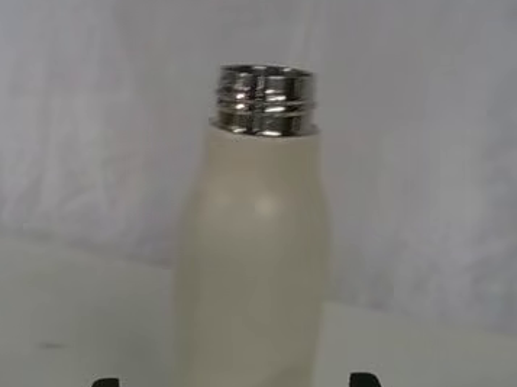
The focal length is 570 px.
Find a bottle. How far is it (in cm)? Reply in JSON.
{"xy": [255, 232], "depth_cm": 21.5}
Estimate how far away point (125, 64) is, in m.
0.584
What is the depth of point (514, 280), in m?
0.529
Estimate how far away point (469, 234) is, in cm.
52.7
